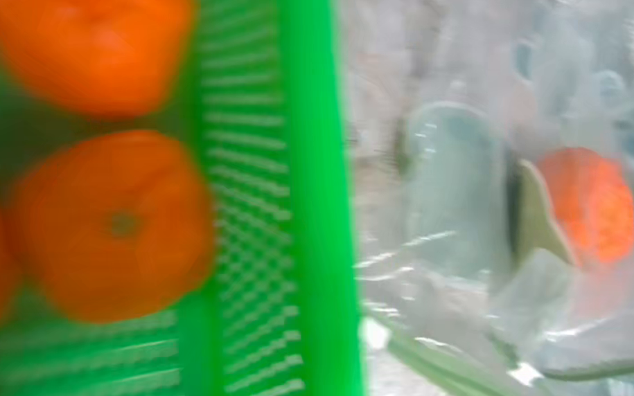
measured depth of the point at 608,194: 0.235 meters
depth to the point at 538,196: 0.240 meters
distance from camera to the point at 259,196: 0.162 meters
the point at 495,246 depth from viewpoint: 0.261 meters
